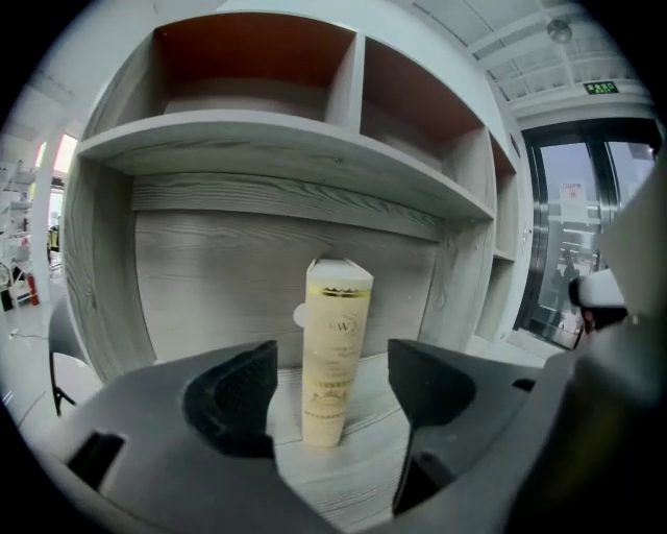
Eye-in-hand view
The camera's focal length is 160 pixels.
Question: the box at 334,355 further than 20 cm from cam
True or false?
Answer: False.

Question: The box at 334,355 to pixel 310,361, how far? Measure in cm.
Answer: 2.0 cm.

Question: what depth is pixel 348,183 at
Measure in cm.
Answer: 19.6 cm.

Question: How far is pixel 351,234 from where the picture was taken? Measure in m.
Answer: 0.253 m.

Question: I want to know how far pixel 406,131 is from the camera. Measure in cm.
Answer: 25.4 cm.

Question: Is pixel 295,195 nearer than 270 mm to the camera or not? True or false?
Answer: True.

